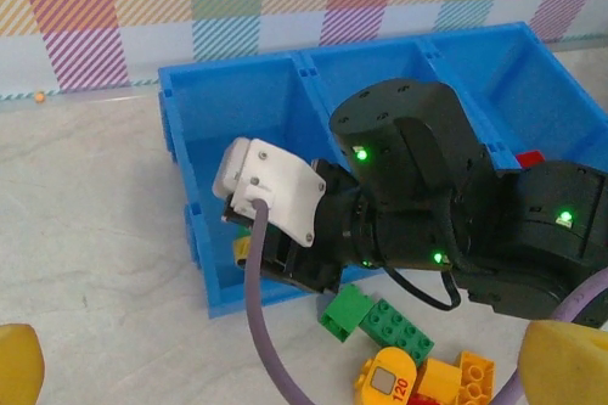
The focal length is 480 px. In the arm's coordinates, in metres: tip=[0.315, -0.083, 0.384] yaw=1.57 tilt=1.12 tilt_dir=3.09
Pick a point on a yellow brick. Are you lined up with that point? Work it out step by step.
Yellow brick: pixel (386, 387)
Spot straight below the gripper: below the image
Error right in the image: about 0.131 m
Error up in the image: about 0.073 m
Image right, in the arm's axes = (cos(yaw), sin(yaw)) = (cos(1.57), sin(1.57)) = (0.001, 1.000)
Image up, in the arm's axes = (-sin(yaw), cos(yaw)) = (-1.000, 0.001)
Move = error right * image right + error up * image up = 0.131 * (0.001, 1.000) + 0.073 * (-1.000, 0.001) = (-0.073, 0.131) m
New position = tip + move = (0.315, -0.083) + (-0.073, 0.131) = (0.242, 0.048) m
Distance to move = sqrt((-0.073)^2 + 0.131^2) = 0.150 m
Lined up (within 0.02 m)? 0.150 >= 0.02, so no
